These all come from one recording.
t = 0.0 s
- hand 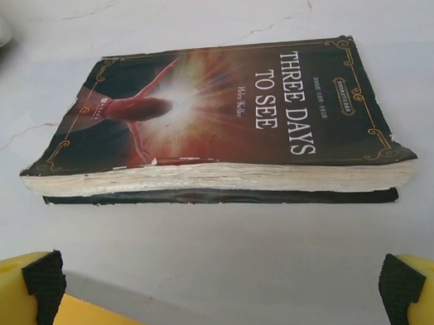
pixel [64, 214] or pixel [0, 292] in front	pixel [0, 292]
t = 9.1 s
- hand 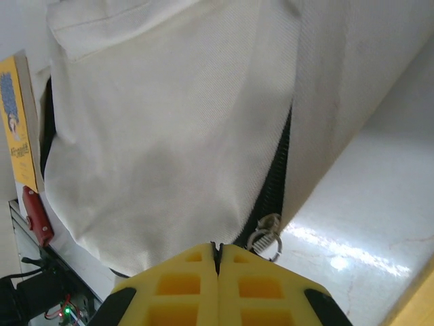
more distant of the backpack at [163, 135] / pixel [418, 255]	the backpack at [163, 135]
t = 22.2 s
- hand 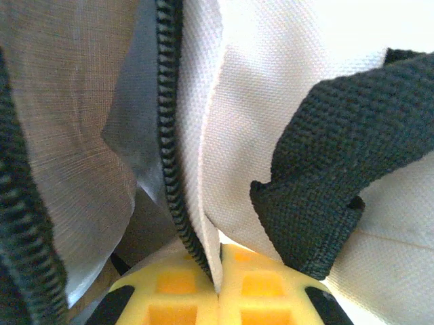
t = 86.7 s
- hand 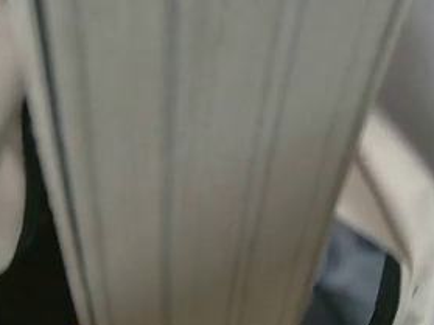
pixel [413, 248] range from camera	279 mm
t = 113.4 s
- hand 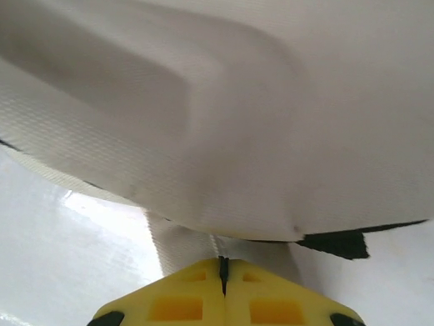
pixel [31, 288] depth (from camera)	165 mm
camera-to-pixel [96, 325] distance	60 mm
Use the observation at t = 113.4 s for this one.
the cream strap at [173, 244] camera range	140 mm
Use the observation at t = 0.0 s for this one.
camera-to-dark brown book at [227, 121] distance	206 mm
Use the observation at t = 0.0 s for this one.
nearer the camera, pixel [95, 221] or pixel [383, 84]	pixel [95, 221]
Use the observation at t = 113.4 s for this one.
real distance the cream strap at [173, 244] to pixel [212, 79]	71 mm
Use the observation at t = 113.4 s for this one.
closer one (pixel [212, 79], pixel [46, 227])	pixel [212, 79]
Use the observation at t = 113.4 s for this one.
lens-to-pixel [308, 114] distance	135 mm
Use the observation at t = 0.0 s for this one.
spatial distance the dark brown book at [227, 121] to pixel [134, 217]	82 mm
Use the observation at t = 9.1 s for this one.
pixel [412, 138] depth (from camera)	116 mm
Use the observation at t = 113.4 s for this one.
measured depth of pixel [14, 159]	149 mm
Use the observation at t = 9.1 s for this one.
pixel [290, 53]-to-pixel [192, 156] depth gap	48 mm
